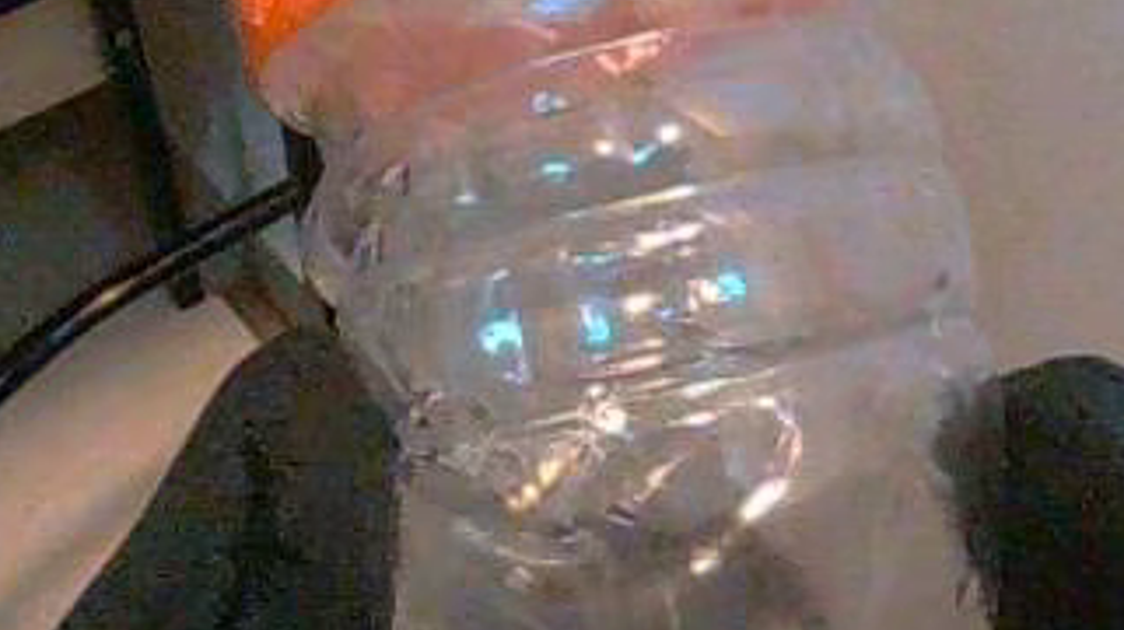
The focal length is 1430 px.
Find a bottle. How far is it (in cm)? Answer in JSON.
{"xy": [635, 229], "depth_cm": 8.7}
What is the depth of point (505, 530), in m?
0.089
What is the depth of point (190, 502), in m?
0.080
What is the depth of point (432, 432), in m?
0.092
